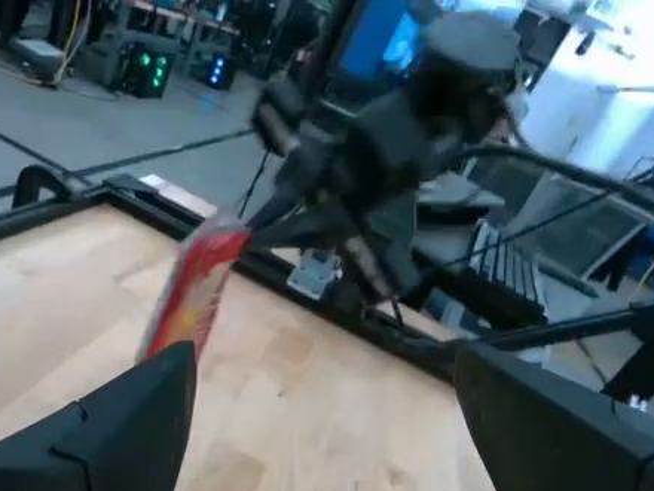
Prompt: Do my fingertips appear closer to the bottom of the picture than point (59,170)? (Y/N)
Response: Y.

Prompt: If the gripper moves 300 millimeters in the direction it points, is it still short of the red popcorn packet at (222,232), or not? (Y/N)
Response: N.

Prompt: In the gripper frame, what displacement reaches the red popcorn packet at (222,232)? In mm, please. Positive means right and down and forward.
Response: (-46, 21, 183)

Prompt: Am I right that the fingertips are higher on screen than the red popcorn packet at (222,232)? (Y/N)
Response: N.

